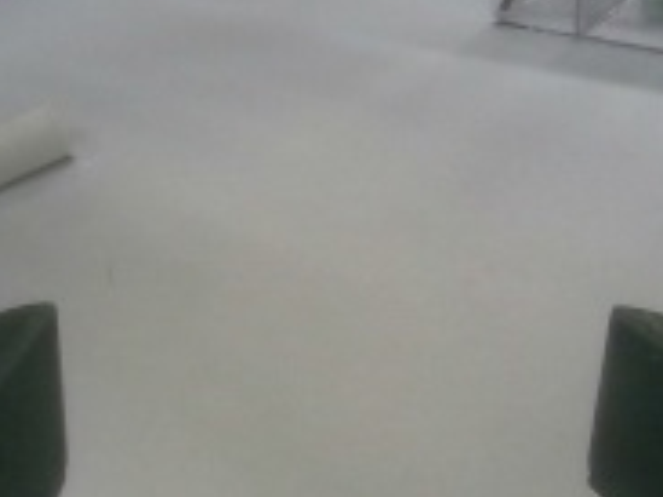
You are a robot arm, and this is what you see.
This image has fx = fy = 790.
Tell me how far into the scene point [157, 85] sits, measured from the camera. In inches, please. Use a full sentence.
Measured from the camera, point [157, 85] is 14.7 inches away.
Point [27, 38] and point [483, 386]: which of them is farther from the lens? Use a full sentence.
Given point [27, 38] and point [483, 386], the farther one from the lens is point [27, 38].
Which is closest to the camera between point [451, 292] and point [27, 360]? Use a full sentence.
In the depth comparison of point [451, 292] and point [27, 360], the closer one is point [27, 360].
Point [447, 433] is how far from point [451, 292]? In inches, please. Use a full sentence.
Point [451, 292] and point [447, 433] sit about 2.0 inches from each other.
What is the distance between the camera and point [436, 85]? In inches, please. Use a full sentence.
The depth of point [436, 85] is 13.0 inches.
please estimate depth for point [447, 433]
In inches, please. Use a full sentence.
Along the camera's viewing axis, point [447, 433] is 7.8 inches out.
